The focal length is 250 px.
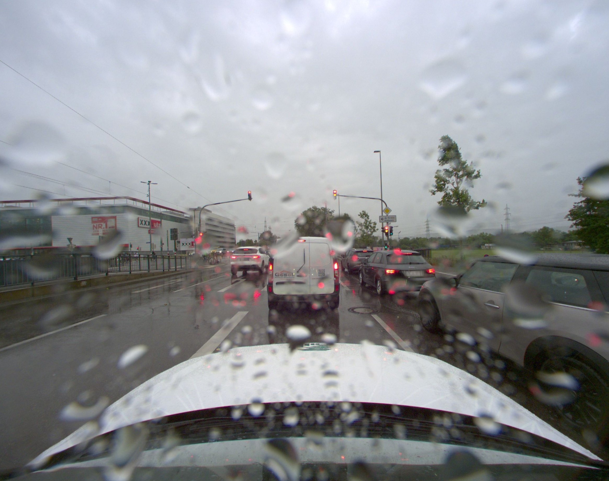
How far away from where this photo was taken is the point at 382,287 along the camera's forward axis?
7300 mm

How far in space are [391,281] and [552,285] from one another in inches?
175

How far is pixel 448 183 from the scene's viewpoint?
53.7 feet

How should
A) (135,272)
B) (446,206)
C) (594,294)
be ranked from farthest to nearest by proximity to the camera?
1. (446,206)
2. (135,272)
3. (594,294)

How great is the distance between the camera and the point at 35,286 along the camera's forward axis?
25.8ft

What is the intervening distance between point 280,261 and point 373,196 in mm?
19082

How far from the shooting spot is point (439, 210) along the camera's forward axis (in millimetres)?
21500

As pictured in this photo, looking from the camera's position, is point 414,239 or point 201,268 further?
point 414,239

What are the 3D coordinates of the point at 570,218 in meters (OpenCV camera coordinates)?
(33.42, -2.74, 31.71)

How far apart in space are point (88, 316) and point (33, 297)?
2.45 meters

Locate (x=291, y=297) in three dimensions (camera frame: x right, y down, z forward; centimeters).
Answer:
(-29, 129, 578)

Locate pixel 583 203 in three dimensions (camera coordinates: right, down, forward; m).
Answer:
(34.80, -4.56, 31.50)

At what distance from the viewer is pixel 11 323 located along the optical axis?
7199 mm

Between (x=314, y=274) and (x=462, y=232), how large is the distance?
573 inches

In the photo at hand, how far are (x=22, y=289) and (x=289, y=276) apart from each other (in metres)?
8.07

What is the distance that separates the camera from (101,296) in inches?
404

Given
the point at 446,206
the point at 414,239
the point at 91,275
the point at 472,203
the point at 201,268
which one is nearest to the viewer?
the point at 91,275

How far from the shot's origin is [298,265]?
5.86 metres

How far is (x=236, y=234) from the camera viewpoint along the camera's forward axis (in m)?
14.5

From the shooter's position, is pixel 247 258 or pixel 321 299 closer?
pixel 321 299

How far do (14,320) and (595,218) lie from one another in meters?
46.8

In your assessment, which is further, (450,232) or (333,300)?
(450,232)

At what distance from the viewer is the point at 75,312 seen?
9095 millimetres
